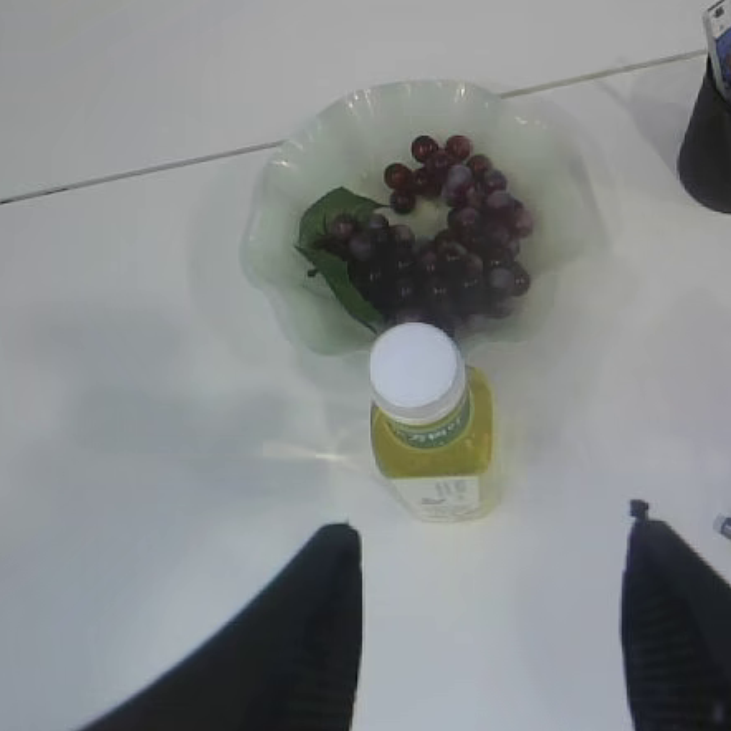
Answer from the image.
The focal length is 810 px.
finger-to-bottle gap (mm) ... 210
